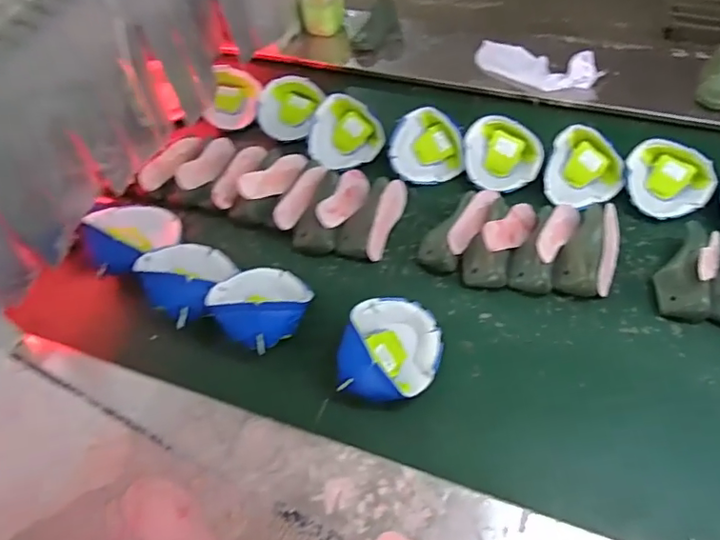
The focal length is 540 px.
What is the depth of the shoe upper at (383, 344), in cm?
70.9
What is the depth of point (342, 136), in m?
0.98
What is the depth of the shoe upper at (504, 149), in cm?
94.6
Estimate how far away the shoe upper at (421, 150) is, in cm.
94.2
